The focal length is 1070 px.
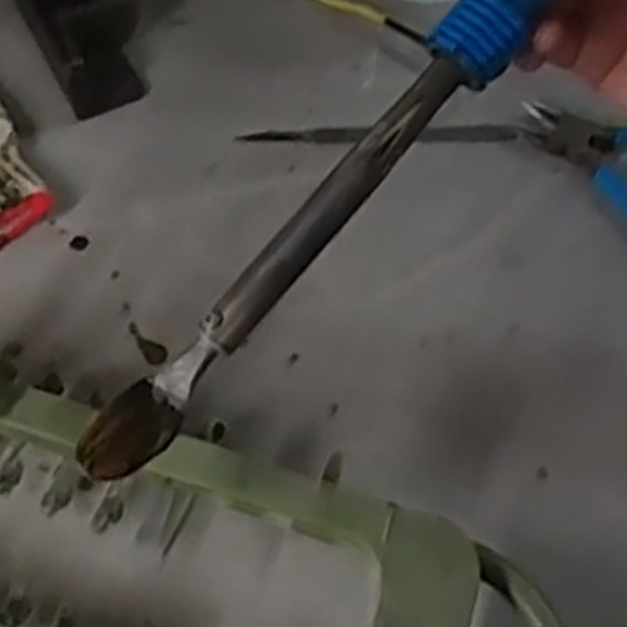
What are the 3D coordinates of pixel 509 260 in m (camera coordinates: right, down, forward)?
(0.092, -0.025, 0.502)

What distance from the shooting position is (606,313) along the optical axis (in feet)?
1.61

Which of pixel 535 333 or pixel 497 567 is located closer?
pixel 497 567

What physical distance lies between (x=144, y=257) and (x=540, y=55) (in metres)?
0.23

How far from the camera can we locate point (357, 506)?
379mm

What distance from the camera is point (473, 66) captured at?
34.5cm

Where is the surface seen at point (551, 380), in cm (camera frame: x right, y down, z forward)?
(10.6, 3.0, 47.7)

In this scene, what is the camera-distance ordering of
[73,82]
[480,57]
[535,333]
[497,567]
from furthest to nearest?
[73,82] → [535,333] → [497,567] → [480,57]

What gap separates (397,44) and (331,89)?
4.9cm

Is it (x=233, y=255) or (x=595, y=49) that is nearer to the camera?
(x=595, y=49)

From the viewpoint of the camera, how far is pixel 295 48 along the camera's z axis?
573 mm

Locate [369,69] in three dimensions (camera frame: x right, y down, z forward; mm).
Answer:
(31, -133, 581)

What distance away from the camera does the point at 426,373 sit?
47.8 cm

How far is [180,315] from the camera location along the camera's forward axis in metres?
0.49

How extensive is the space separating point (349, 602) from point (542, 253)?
191 millimetres

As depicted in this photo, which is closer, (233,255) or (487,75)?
(487,75)

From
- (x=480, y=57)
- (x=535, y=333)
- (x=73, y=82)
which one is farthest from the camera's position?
(x=73, y=82)

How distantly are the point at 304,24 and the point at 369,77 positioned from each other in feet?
0.15

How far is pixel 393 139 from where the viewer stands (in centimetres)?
34.9

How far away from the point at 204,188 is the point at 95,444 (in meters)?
0.21

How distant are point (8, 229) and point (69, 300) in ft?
0.15

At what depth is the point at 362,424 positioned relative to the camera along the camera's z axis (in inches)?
18.40

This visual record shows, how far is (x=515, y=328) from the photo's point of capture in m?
0.49
